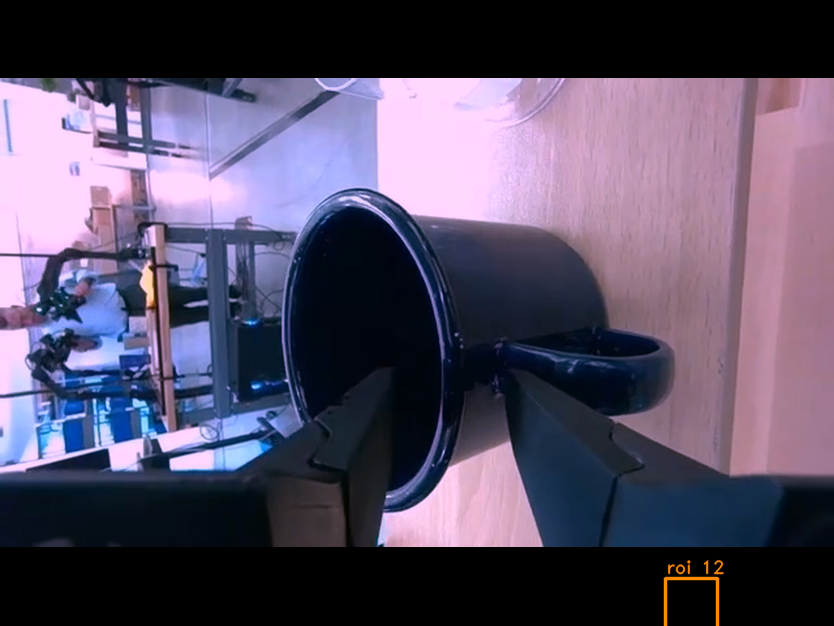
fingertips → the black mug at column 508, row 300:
30 mm
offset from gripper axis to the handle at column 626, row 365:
38 mm to the right / 11 mm up
